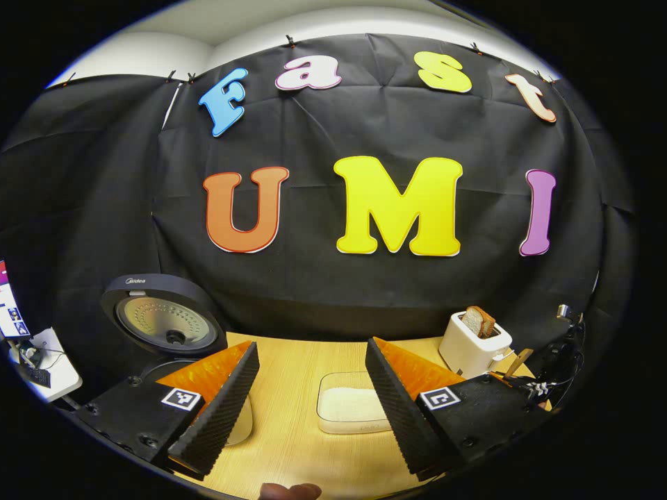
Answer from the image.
<question>Guess how far the spot at (171, 355) is from the lens. Roughly is fine. Tell me briefly.</question>
<answer>31 centimeters or so.</answer>
<question>distance from camera to the spot at (324, 117)? Roughly is fine. Tell me briefly.</question>
<answer>Roughly 51 centimeters from the viewpoint.</answer>
<question>Find the depth of the spot at (383, 173). Roughly is fine. Answer in a sentence.</question>
<answer>Its depth is about 50 centimeters.</answer>
<question>please estimate depth for the spot at (262, 256)
Roughly is fine. Answer in a sentence.</question>
<answer>It's about 61 centimeters away.</answer>
<question>How far is it from the spot at (159, 230) over to the spot at (224, 361)? Roughly is fine. Answer in a sentence.</question>
<answer>That's roughly 83 centimeters.</answer>
<question>For this image, determine the depth of the spot at (183, 169). Roughly is fine. Tell me briefly.</question>
<answer>Around 63 centimeters.</answer>
